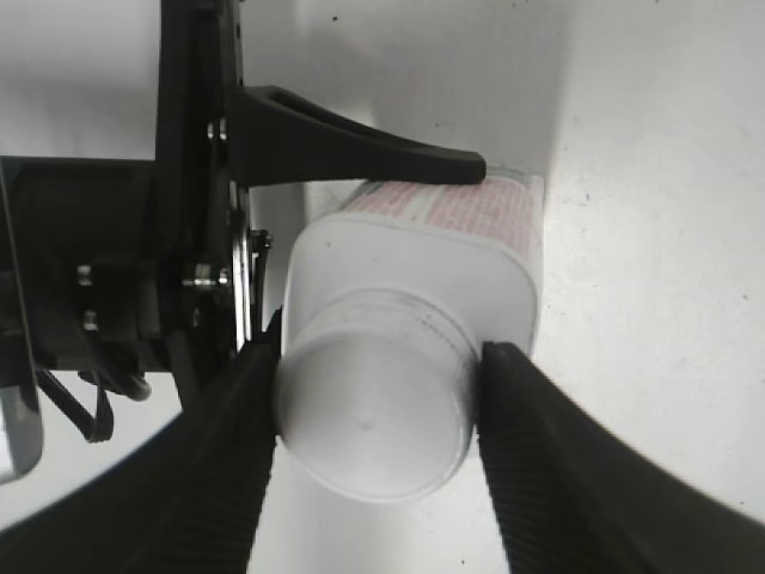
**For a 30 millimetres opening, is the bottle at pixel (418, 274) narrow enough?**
no

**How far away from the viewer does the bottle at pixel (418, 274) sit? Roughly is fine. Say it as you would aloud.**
one hundred fifteen millimetres

